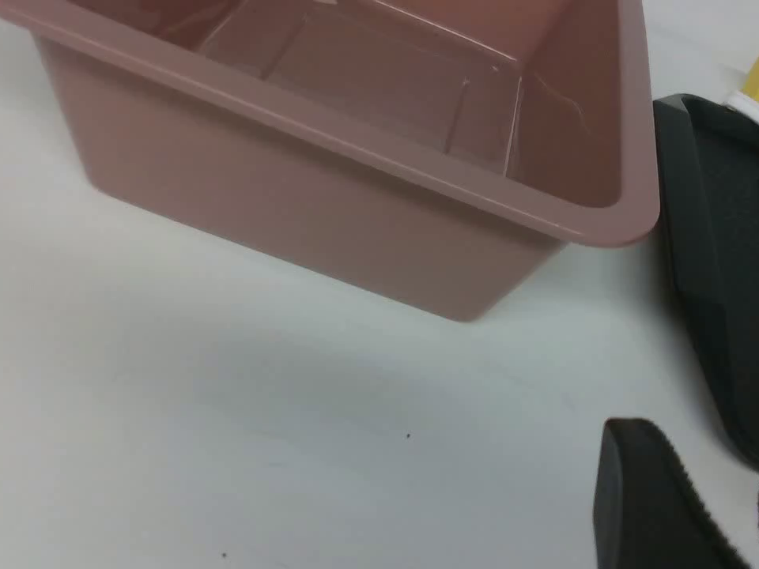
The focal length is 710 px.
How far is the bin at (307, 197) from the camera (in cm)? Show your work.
True size ≈ 20.3 cm
Edges: (80, 160), (655, 160)
Size in pixels = 655 - 80 = 575 px
Depth = focal length × true size / size in pixels = 710 × 20.3 / 575 = 25.1 cm
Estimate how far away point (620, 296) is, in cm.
34.2
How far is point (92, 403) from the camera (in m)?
0.217
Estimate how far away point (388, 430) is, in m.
0.247
